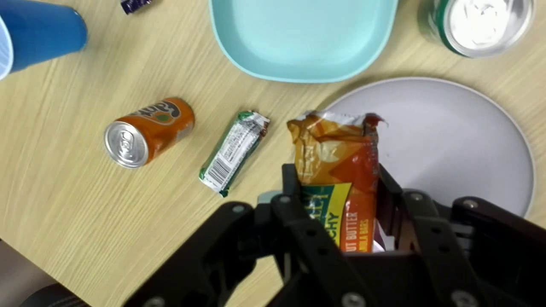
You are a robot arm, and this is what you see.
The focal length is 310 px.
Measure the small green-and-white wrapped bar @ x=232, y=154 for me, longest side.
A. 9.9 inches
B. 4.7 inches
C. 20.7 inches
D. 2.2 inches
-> B
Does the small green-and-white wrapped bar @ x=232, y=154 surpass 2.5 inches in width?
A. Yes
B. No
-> B
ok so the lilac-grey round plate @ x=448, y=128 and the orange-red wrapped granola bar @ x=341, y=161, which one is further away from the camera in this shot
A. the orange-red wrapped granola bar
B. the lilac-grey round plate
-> B
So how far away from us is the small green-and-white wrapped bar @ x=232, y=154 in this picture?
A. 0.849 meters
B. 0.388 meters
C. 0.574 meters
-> B
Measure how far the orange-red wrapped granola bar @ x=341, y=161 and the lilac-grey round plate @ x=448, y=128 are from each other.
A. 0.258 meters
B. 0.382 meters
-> A
